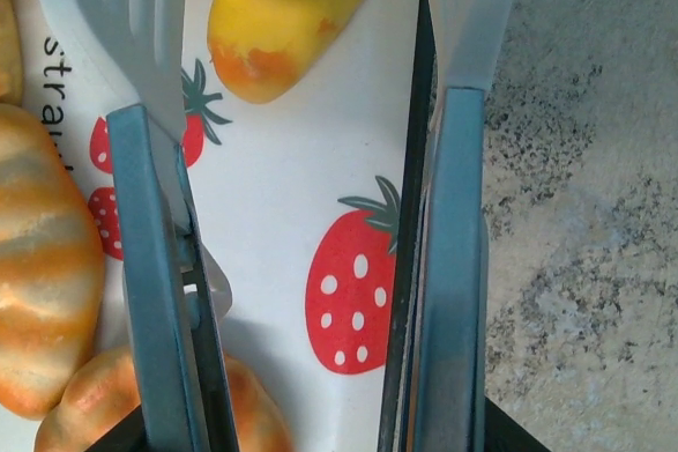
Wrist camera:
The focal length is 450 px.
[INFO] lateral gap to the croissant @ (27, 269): left by 109 mm
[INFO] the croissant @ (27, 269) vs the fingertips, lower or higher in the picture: higher
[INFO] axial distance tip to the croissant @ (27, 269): 74 mm
